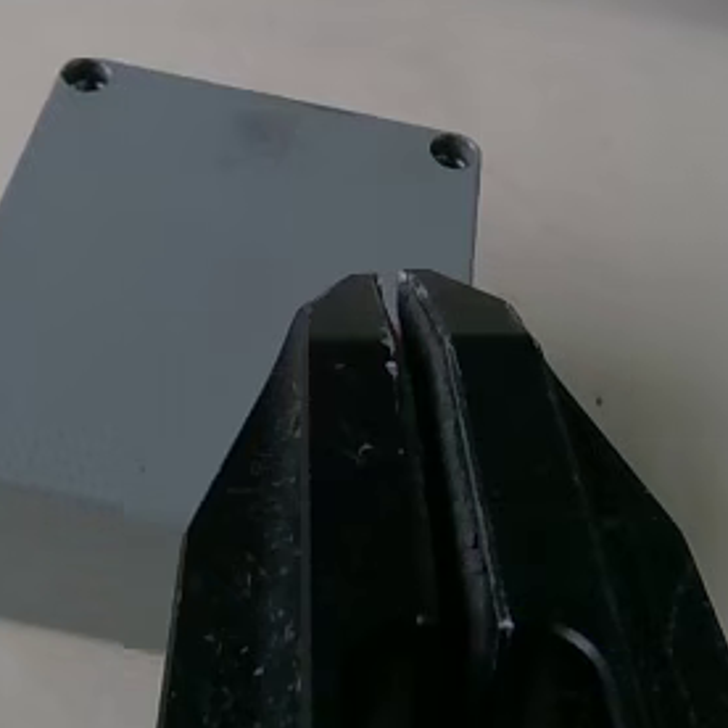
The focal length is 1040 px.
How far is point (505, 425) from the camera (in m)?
0.068
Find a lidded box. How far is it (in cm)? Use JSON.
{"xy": [191, 341], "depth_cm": 14.3}
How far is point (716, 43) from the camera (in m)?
0.284
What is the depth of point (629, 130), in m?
0.258
